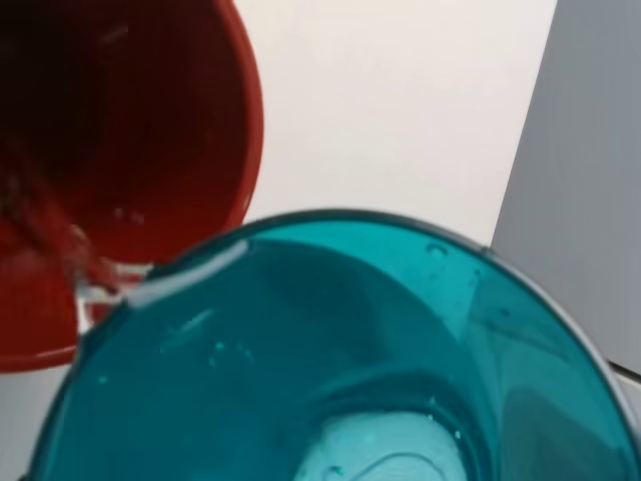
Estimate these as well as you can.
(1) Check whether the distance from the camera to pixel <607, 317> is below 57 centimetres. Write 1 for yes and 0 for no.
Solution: 1
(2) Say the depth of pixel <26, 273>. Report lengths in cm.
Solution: 13.3 centimetres
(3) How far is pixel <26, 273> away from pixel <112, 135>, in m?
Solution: 0.051 metres
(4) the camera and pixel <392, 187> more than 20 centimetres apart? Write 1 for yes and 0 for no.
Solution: 1
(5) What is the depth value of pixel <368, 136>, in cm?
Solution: 24.6 centimetres
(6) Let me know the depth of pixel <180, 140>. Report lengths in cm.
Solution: 14.2 centimetres
